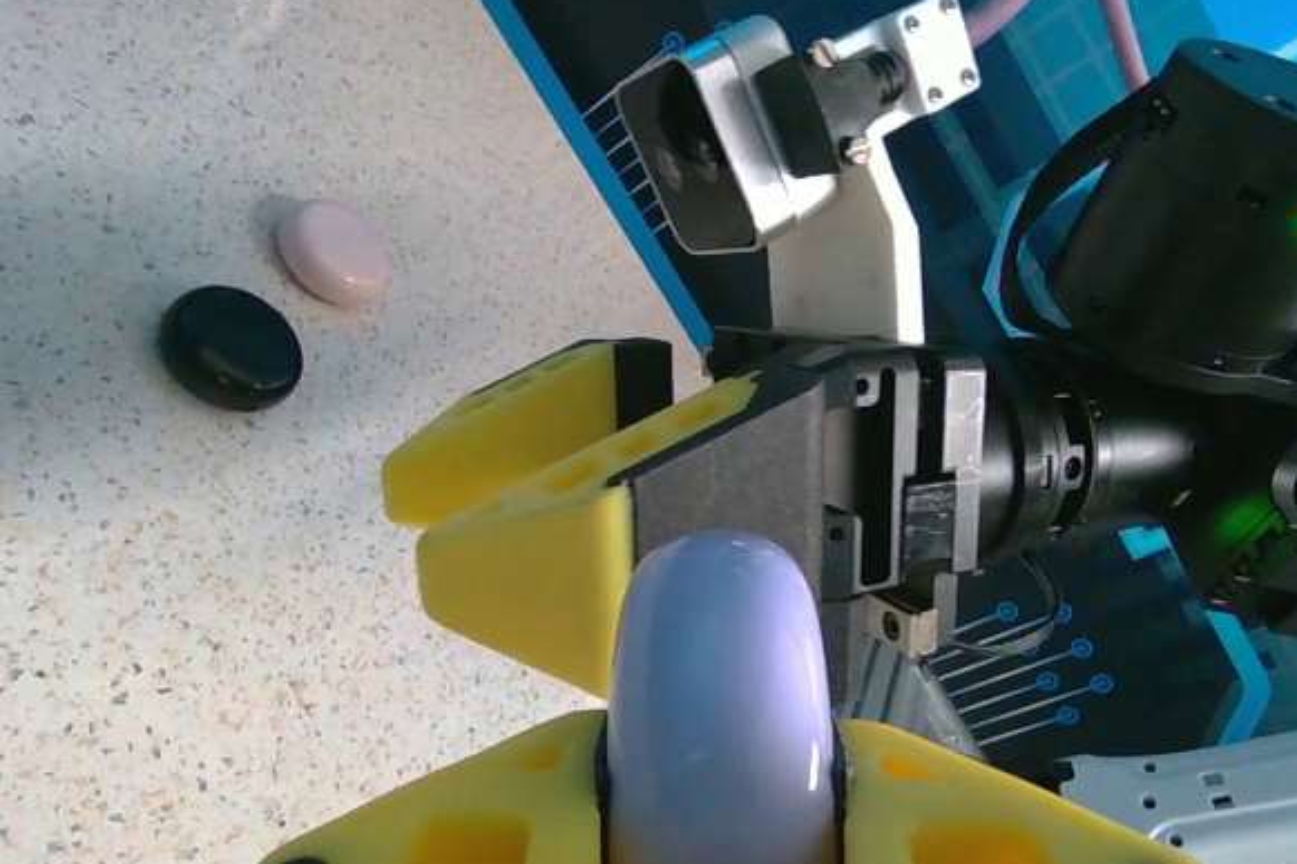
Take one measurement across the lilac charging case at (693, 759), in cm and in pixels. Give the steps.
Physical size ≈ 1.9 cm
Endpoints: (608, 759), (836, 759)
Size in the image = 836 - 608 = 228 px
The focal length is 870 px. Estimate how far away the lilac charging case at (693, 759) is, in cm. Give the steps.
Depth = focal length · physical size / size in the image = 870 · 1.9 / 228 = 7.2 cm
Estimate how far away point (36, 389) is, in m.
0.267
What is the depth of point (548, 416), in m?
0.206
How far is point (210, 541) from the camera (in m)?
0.291
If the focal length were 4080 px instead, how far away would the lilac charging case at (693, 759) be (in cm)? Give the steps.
Depth = focal length · physical size / size in the image = 4080 · 1.9 / 228 = 34.0 cm
